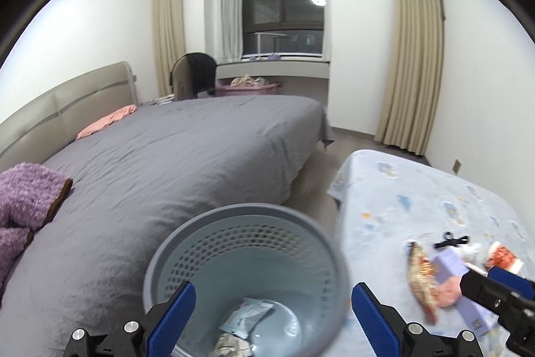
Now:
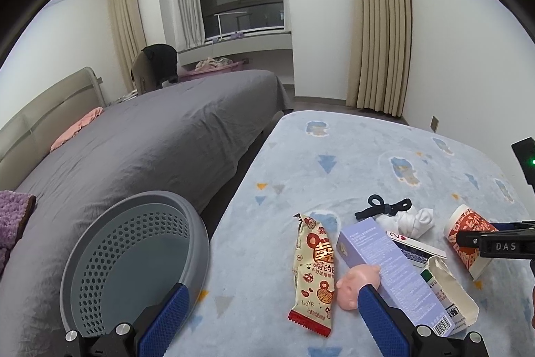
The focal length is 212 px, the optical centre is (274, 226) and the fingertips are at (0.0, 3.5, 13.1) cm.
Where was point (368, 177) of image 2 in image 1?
[434, 216]
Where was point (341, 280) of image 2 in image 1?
[442, 286]
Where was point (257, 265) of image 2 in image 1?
[385, 278]
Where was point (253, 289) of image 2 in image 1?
[387, 295]
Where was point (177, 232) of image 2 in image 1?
[277, 247]
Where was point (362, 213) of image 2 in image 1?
[439, 244]
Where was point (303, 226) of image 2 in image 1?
[416, 250]
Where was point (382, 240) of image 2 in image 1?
[458, 262]
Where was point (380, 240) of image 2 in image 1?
[457, 262]
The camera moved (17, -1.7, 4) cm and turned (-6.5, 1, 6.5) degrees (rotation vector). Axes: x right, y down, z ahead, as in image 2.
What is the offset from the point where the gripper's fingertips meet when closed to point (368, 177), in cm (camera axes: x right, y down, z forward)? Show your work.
Same point in image 1: (434, 216)
Lens distortion: too large to triangulate
Depth by eye ≈ 30.6 cm
Right of the camera ≈ 14.9 cm
Down from the camera ≈ -7.7 cm
From the fingertips = (right, down, depth) − fingertips = (14.9, -7.7, 30.6) − (0.0, 3.5, 13.1) = (14.9, -11.2, 17.5) cm
Between the fingers? no
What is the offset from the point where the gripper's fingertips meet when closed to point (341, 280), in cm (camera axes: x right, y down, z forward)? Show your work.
Same point in image 1: (442, 286)
Lens distortion: too large to triangulate
Depth by eye ≈ 17.6 cm
Right of the camera ≈ 5.9 cm
Down from the camera ≈ 4.8 cm
From the fingertips = (right, down, depth) − fingertips = (5.9, 4.8, 17.6) − (0.0, 3.5, 13.1) = (5.9, 1.3, 4.5) cm
Between the fingers? no
